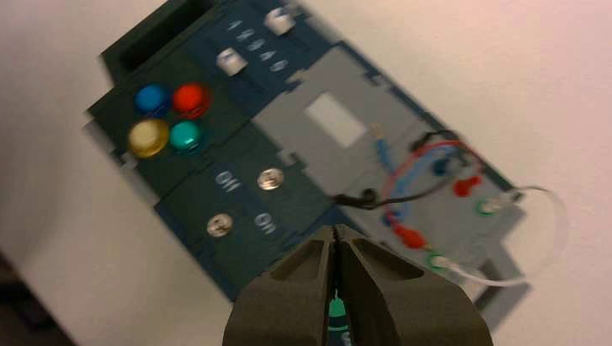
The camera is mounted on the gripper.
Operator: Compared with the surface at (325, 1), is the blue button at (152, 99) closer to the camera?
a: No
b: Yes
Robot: b: Yes
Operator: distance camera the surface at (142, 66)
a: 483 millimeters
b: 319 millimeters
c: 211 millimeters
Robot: b: 319 millimeters
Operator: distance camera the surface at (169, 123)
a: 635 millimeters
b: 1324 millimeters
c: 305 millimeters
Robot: c: 305 millimeters
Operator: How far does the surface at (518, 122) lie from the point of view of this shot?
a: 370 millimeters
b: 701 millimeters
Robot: a: 370 millimeters
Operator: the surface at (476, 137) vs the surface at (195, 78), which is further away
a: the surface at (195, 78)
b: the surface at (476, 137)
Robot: b: the surface at (476, 137)
